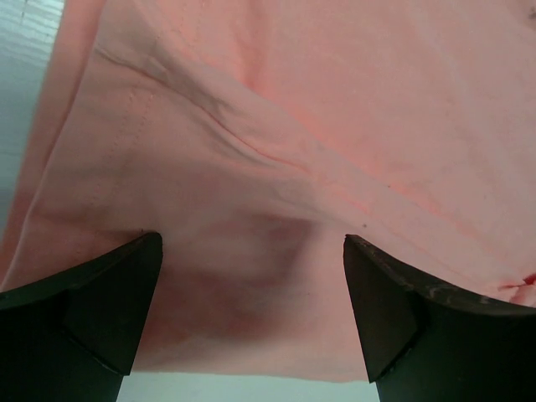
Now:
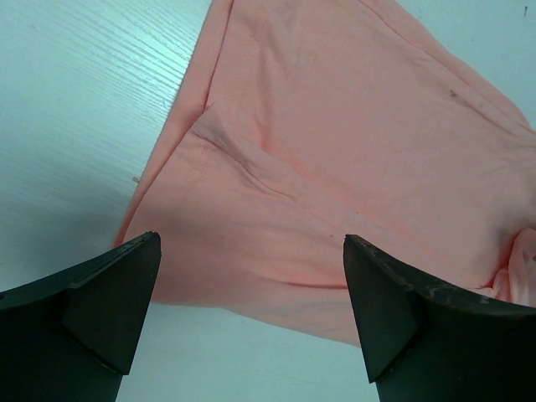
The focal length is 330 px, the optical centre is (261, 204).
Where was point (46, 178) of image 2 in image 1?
out of view
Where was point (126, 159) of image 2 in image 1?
out of view
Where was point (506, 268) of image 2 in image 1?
hidden
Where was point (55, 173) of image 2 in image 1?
out of view
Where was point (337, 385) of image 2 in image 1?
out of view
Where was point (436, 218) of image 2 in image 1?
hidden
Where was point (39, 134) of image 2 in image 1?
out of view
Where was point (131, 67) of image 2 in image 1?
out of view
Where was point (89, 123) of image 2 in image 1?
out of view
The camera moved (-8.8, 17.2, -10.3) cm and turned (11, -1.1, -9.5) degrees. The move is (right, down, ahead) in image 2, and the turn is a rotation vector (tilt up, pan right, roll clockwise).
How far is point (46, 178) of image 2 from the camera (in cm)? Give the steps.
In image 1: out of view, so can't triangulate
Depth by eye ≈ 21.0 cm
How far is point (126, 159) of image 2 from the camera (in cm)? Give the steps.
In image 1: out of view, so can't triangulate
Depth by eye ≈ 22.4 cm
